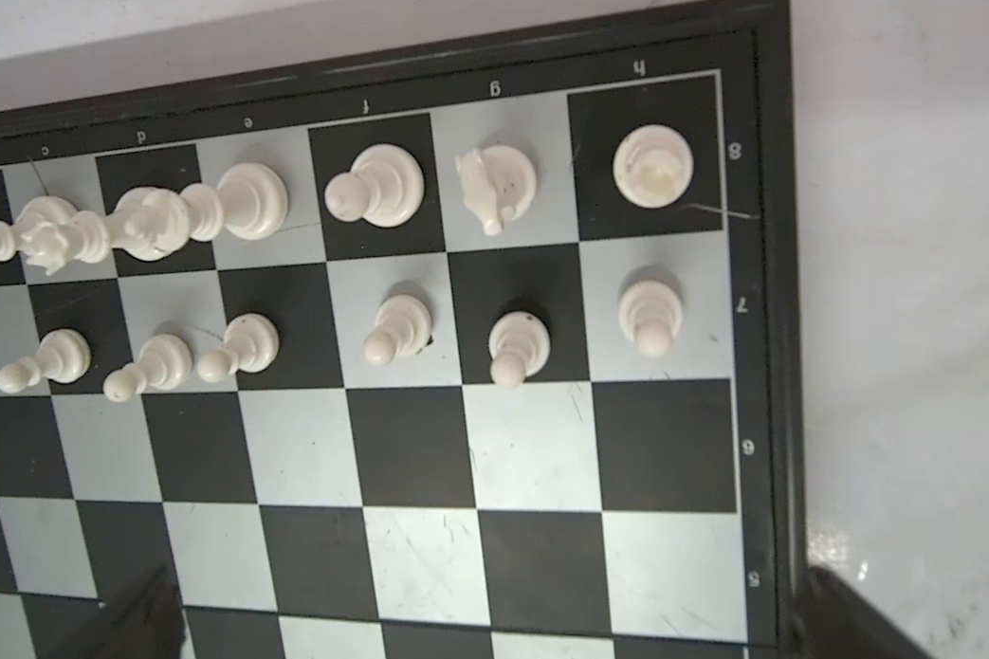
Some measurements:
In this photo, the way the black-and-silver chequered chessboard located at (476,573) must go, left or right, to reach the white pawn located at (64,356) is left.
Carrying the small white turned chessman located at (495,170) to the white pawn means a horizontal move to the left in the frame.
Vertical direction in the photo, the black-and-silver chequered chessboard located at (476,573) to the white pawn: up.
